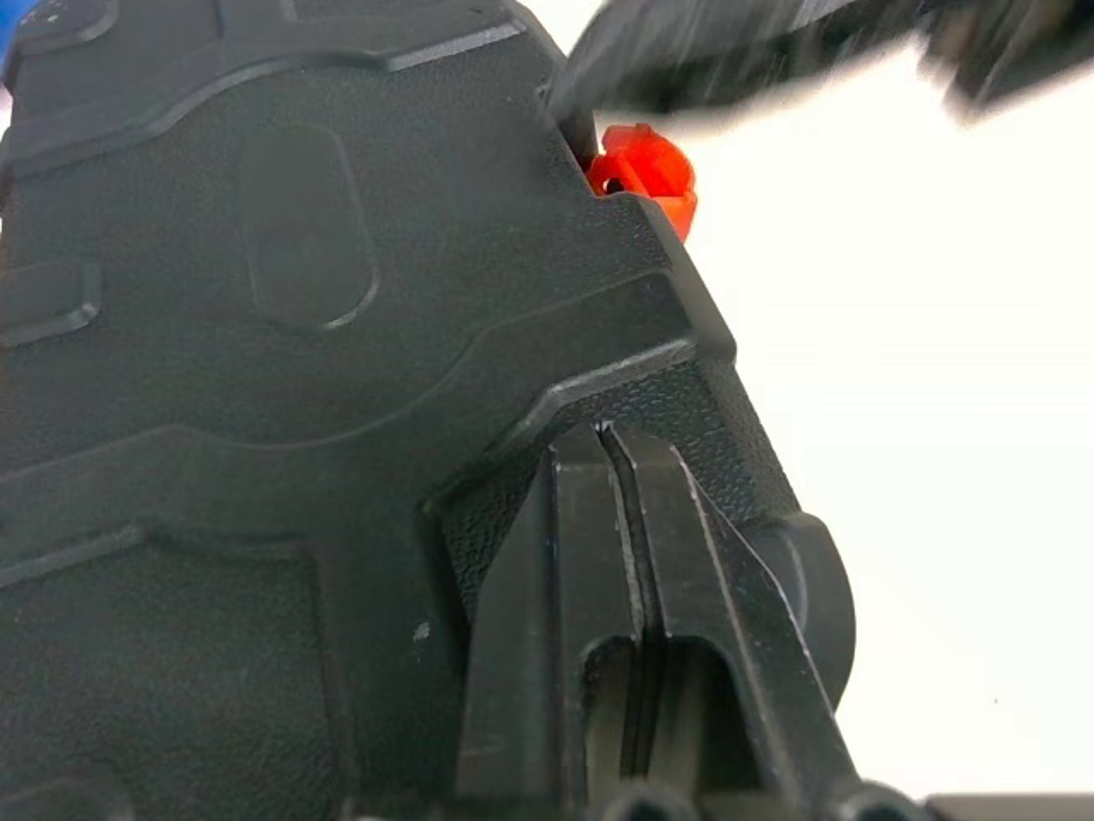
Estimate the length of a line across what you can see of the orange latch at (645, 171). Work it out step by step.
Real size ≈ 2.5 cm
Opposite edges: (601, 148), (696, 199)
Apparent size = √((696 - 601)² + (199 - 148)²) = 108 px
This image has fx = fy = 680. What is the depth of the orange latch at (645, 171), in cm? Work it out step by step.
Depth = focal length × real size / apparent size = 680 × 2.5 / 108 = 15.7 cm
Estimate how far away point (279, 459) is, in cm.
10.8
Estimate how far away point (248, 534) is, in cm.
10.2
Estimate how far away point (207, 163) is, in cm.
15.2
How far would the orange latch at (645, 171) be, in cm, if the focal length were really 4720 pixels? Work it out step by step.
Depth = focal length × real size / apparent size = 4720 × 2.5 / 108 = 109.3 cm
